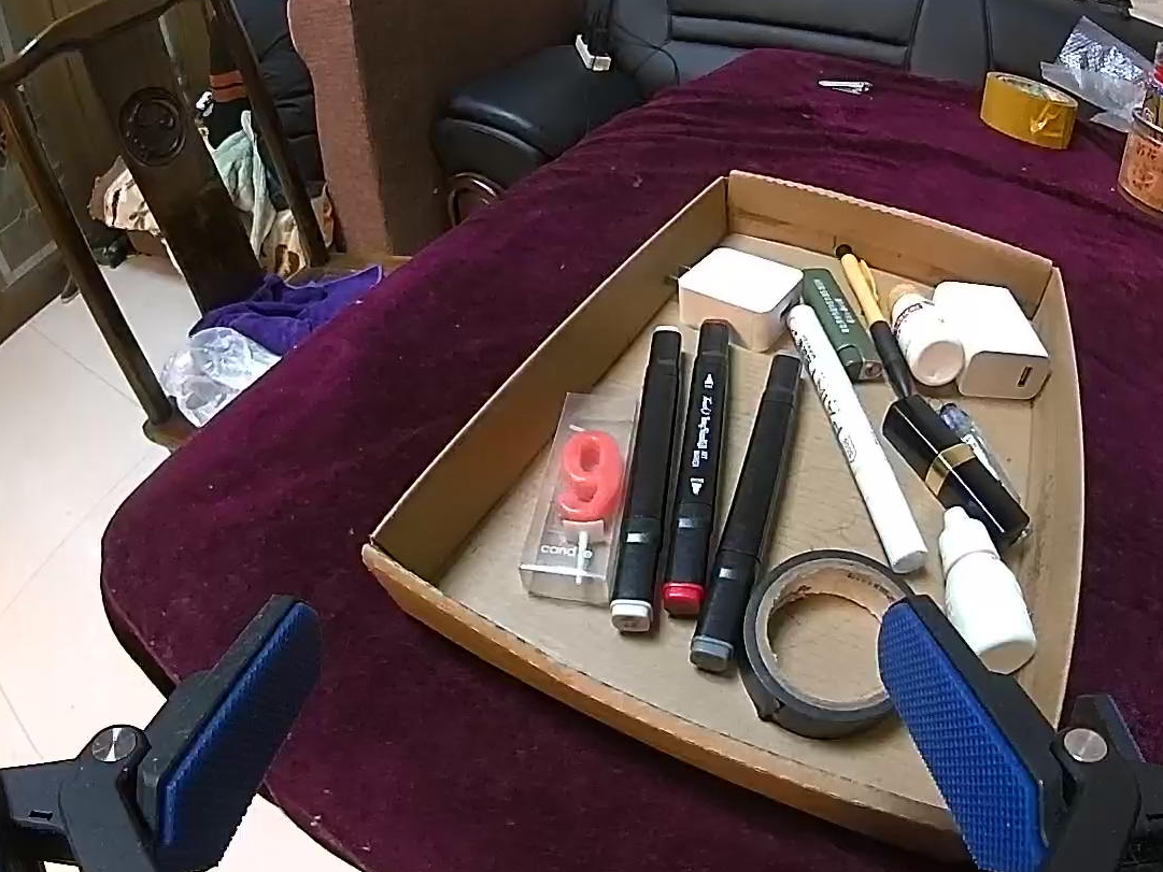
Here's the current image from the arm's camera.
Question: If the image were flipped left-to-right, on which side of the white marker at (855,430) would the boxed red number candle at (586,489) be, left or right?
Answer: Right.

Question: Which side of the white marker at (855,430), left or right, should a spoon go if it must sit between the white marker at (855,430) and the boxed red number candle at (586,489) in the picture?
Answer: Left.

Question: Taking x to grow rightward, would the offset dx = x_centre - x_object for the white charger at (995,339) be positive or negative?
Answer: Negative.

